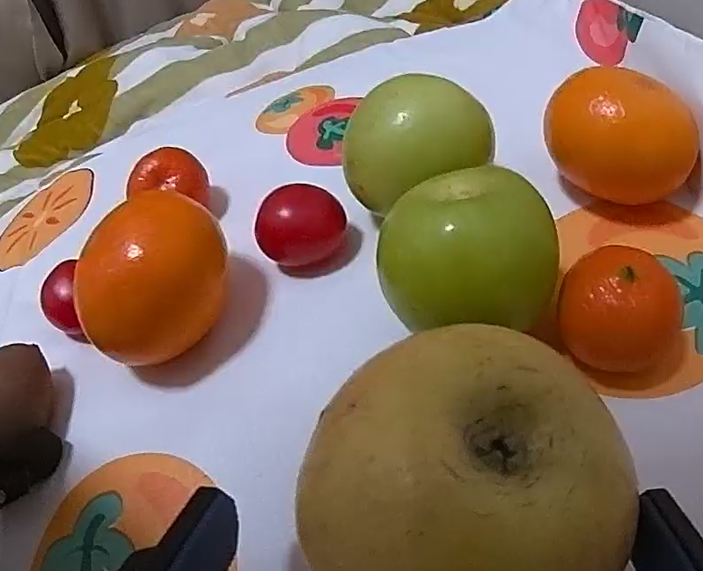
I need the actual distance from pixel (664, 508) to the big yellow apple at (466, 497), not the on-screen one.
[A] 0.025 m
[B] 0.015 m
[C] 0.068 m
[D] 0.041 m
D
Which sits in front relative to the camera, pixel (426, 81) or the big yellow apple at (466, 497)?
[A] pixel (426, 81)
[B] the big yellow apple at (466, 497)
B
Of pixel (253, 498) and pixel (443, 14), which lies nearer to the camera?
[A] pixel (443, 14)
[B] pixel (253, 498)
B
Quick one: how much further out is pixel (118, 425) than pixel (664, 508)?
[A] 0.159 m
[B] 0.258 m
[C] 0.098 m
C
